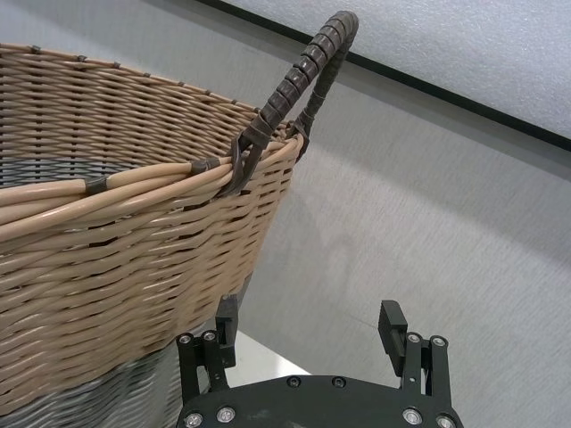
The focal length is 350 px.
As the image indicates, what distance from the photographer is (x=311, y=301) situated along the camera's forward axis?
1.988 feet

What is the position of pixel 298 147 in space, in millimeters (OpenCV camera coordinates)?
(9, -49, 254)

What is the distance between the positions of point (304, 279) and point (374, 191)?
0.195 metres

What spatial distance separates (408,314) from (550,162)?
0.927 feet

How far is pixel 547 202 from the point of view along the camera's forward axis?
1.406ft

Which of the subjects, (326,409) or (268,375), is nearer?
(326,409)

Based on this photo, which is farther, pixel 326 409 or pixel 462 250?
pixel 462 250

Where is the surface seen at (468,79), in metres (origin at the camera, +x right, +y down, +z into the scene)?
(0.210, -0.156, 0.399)

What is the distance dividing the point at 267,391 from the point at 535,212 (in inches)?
18.24

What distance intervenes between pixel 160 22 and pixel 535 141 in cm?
54.9

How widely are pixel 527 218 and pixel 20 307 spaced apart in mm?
513

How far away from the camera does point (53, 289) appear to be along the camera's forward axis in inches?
5.06

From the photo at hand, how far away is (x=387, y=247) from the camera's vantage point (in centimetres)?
52.3

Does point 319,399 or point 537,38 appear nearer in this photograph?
point 319,399

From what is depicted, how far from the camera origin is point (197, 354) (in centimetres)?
13.8

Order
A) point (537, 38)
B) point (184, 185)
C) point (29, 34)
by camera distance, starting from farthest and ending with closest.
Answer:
1. point (29, 34)
2. point (537, 38)
3. point (184, 185)

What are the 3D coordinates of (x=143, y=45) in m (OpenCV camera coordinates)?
(-0.230, -0.277, 0.564)

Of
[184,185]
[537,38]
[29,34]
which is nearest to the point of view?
[184,185]

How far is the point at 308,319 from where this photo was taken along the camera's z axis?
24.43 inches

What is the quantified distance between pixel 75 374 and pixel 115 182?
99mm

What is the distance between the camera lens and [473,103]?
0.396 metres

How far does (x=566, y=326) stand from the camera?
467 millimetres

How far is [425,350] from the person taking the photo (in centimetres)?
14.3
